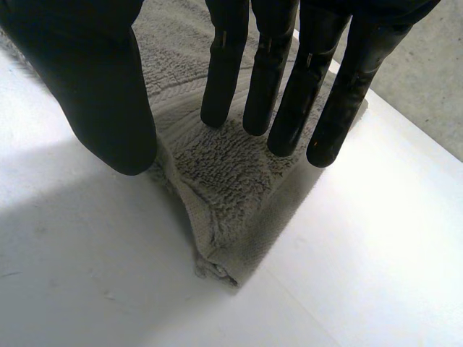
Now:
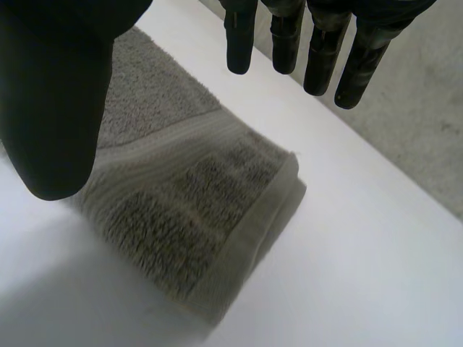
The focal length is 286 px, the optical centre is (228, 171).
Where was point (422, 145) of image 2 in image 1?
[454, 107]
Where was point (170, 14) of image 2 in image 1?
out of view
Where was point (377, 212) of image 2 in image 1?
[407, 174]
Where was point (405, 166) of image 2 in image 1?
[433, 131]
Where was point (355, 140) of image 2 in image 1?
[380, 104]
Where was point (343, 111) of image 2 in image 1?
hidden
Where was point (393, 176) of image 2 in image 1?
[421, 141]
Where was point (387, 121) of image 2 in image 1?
[415, 83]
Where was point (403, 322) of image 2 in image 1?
[441, 282]
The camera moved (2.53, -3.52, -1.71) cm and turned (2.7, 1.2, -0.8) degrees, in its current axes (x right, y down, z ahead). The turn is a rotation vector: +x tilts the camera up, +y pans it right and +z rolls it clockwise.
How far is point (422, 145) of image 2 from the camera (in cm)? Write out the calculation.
In image 1: (454, 107)
Lens distortion: small
Without the rotation = (454, 107) rotated by (-2.7, -1.2, 0.8) degrees = (443, 125)
Shift in x = 443 - 422 = 21 px
Pixels from centre = 443 - 228 = 215 px
Depth = (focal length · move right - pixels from centre · move ahead) / shift = (286 · 2.53 - 215 · (-1.71)) / 21 = (723.58 - (-367.65)) / 21 = 1091.23 / 21 = 52.0 cm
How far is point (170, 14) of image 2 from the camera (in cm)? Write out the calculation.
In image 1: out of view, so can't triangulate
Depth by eye ≈ 56.3 cm
